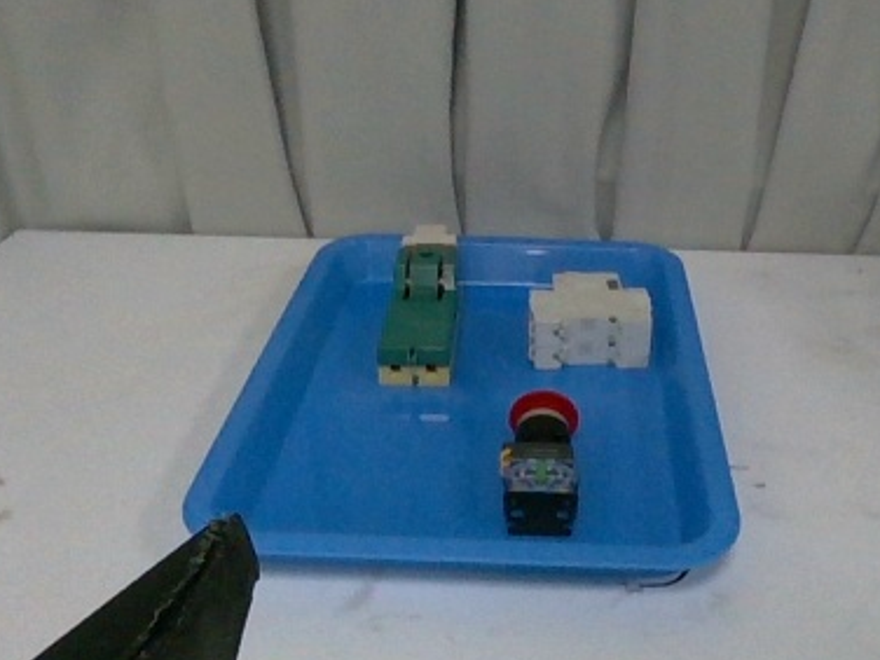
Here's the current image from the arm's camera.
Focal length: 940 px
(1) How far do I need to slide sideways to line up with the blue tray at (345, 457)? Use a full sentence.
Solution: To line the gripper up with the blue tray at (345, 457), it needs to move 11.1 centimetres left.
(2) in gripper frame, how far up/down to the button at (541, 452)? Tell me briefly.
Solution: Move 21.8 centimetres down.
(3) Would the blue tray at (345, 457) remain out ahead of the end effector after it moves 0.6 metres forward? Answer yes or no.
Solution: No
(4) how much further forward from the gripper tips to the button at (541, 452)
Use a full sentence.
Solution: Only counting the approach direction, the button at (541, 452) is forward of the fingertip plane by 29.9 centimetres.
